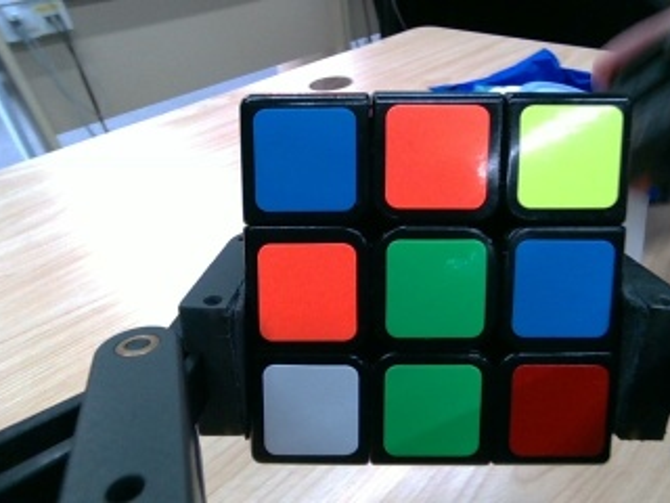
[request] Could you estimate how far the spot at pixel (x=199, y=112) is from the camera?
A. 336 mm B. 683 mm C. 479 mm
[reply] C. 479 mm
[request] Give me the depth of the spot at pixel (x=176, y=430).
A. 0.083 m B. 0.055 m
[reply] B. 0.055 m
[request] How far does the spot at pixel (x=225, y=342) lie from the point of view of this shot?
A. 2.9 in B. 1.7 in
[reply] A. 2.9 in
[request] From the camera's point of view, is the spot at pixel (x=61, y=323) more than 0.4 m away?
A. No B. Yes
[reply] A. No
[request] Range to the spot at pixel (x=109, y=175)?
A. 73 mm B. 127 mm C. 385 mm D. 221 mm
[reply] C. 385 mm
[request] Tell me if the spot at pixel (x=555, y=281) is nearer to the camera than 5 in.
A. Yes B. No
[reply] A. Yes
